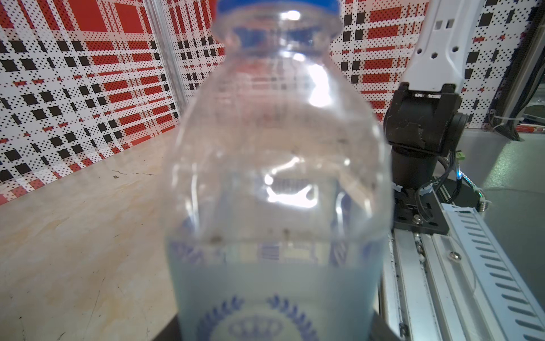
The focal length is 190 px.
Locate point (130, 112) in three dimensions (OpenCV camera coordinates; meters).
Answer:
(-0.491, -0.178, 0.646)

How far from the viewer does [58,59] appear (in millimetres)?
482

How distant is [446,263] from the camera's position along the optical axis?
21.2cm

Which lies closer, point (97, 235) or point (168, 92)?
point (97, 235)

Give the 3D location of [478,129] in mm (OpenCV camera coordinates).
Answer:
(526, -94, 496)

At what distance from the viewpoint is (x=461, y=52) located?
0.207 metres

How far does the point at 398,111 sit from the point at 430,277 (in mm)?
185

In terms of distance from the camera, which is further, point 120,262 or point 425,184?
point 425,184

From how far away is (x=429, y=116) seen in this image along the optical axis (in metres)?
0.226

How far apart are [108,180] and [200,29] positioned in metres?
0.523

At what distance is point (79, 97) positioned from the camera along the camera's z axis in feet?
1.733

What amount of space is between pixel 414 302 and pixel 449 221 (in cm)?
13.6

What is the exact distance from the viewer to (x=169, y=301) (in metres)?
0.205

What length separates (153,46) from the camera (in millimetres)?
682

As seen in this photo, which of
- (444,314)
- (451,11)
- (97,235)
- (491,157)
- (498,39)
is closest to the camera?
(444,314)

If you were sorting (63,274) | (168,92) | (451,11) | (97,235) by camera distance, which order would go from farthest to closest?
(168,92) > (97,235) > (63,274) > (451,11)

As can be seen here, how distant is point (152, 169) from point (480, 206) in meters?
0.642

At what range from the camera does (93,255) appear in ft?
0.875

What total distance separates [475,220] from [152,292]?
1.361 ft

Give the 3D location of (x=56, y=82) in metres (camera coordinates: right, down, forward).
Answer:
(-0.556, -0.204, 0.485)

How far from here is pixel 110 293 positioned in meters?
0.219

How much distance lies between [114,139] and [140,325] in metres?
0.621

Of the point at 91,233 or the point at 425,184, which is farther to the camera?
the point at 91,233
